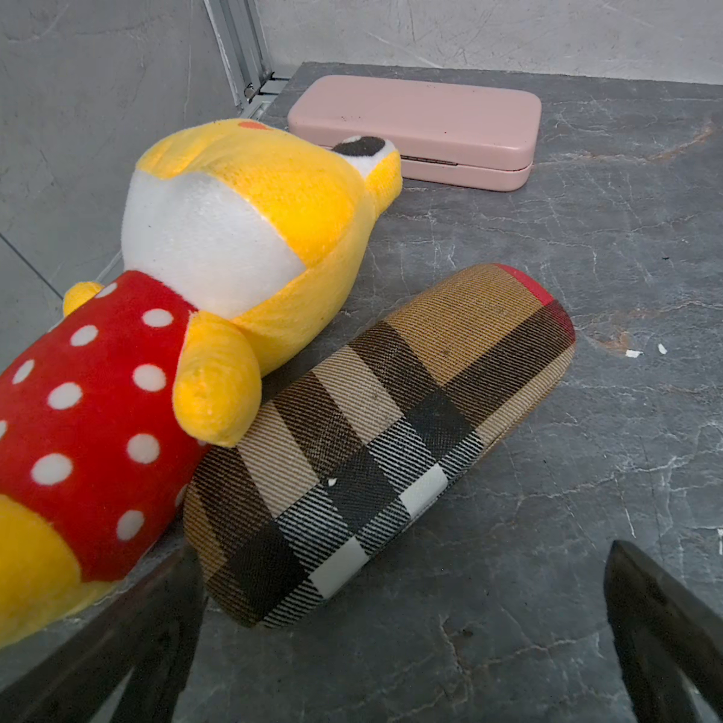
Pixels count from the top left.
max dimension of the pink case at (x=416, y=128) (centimeters): 15.7
direct distance the plush toy at (x=108, y=375)–the plaid case at (x=378, y=438) (centimeters): 8.0
estimated depth of the pink case at (x=416, y=128) (centimeters): 24.5
